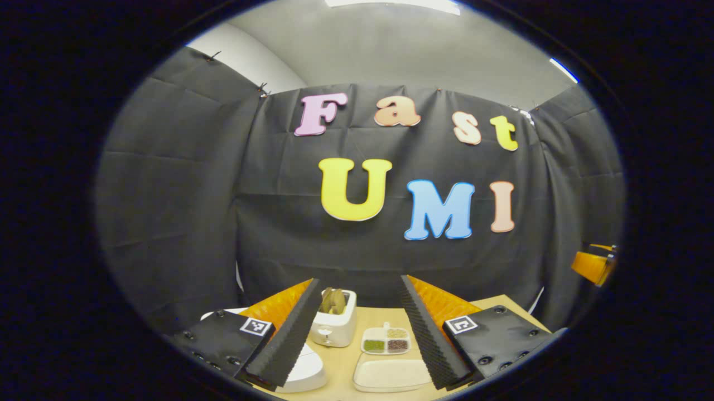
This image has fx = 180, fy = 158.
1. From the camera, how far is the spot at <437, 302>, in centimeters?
9.0 cm
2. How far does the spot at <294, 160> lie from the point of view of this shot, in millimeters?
795 mm
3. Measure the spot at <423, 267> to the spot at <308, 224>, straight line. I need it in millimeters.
566 mm
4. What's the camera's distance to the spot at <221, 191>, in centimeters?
67.4 cm
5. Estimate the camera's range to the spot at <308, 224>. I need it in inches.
30.6 in
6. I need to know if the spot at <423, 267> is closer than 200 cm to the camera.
yes
